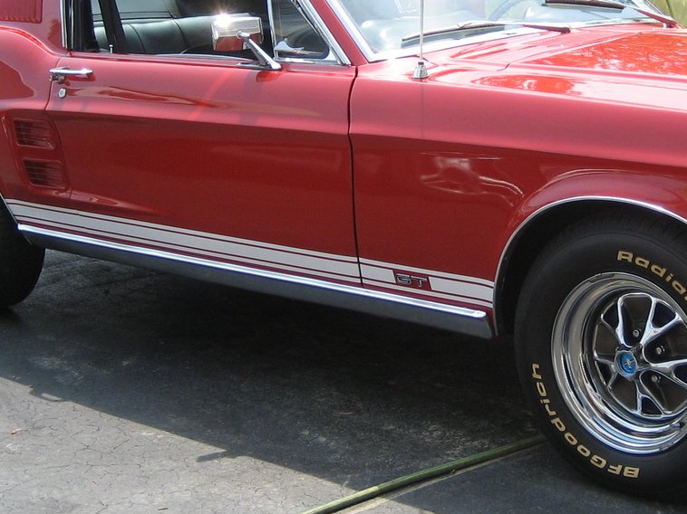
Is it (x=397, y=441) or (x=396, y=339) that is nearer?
(x=397, y=441)

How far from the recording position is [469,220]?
3.83 metres

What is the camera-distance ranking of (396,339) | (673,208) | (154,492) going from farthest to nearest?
(396,339) > (154,492) > (673,208)

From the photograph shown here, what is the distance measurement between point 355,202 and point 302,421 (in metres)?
0.80

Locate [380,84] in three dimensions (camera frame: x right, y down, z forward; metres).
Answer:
(0.11, -0.51, 4.02)

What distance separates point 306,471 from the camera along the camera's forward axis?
13.2 ft

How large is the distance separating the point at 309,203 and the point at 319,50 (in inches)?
19.5

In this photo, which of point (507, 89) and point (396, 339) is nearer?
point (507, 89)

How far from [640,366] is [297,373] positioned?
1.66m

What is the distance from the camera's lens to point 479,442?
4178mm

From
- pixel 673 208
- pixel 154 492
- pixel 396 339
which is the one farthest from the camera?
pixel 396 339

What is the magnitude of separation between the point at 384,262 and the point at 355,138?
387 mm

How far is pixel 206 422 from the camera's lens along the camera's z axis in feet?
14.8

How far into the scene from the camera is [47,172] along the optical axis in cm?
515

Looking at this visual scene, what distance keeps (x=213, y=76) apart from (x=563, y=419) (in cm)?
166

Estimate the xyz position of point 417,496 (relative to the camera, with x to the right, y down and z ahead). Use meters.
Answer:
(0.21, 0.67, 3.82)

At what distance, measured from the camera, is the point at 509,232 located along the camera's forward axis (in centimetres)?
373

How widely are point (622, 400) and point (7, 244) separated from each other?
278 cm

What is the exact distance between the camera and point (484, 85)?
150 inches

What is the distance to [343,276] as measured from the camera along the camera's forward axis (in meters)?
4.23

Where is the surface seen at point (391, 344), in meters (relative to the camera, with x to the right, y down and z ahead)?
(0.18, 0.34, 5.23)

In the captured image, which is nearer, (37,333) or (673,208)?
(673,208)

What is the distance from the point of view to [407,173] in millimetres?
3935
